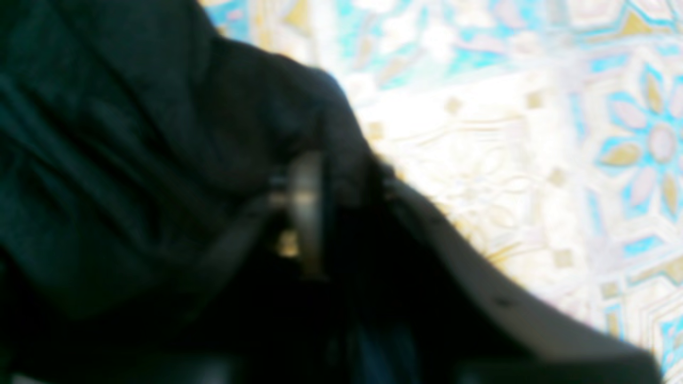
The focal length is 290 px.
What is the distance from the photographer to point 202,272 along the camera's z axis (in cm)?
6.4

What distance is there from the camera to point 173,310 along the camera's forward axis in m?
0.052

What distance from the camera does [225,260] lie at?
0.222ft

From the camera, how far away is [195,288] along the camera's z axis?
0.193ft

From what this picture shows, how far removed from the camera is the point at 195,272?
0.209ft

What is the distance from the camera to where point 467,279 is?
0.198 ft

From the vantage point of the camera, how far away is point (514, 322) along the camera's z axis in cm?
4.9
